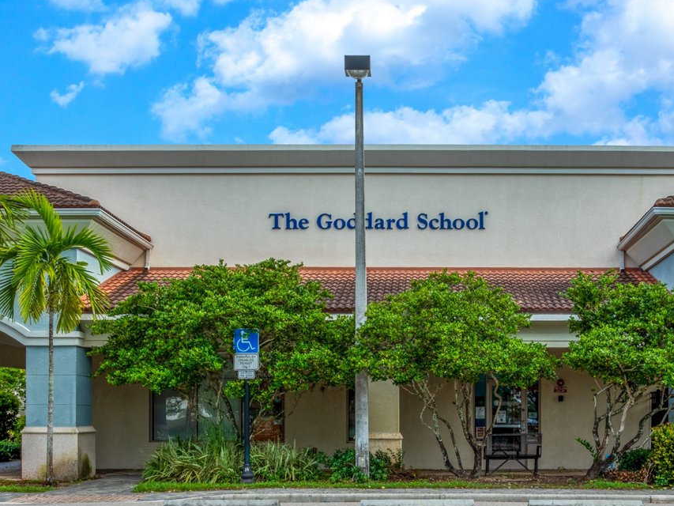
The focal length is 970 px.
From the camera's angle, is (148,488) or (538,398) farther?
(538,398)

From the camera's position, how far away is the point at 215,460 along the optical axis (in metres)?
17.6

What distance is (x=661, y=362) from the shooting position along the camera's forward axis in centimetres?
1596

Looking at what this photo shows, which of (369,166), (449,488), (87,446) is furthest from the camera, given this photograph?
(369,166)

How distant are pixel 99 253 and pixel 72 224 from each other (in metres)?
1.79

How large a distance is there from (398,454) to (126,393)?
709 cm

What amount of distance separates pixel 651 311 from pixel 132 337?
379 inches

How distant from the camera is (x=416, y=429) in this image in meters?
22.3

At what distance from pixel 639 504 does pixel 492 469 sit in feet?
25.8

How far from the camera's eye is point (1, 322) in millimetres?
19691

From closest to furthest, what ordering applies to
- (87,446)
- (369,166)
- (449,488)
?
1. (449,488)
2. (87,446)
3. (369,166)

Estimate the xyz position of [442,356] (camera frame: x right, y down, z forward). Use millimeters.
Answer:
(1784, 1764, 16337)

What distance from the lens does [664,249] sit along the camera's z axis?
20.4m

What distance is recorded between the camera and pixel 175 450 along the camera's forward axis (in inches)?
709

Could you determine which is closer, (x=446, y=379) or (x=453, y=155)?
(x=446, y=379)

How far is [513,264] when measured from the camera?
913 inches

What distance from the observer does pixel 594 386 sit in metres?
22.2

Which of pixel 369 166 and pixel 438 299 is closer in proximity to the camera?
pixel 438 299

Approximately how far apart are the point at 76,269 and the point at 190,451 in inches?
155

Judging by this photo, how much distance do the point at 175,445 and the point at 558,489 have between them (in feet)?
23.2

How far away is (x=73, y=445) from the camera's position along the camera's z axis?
19.1 metres

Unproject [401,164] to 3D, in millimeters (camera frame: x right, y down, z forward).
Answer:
(1564, -2144, 23277)

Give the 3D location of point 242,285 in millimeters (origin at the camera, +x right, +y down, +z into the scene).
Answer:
(-1769, 618, 18309)
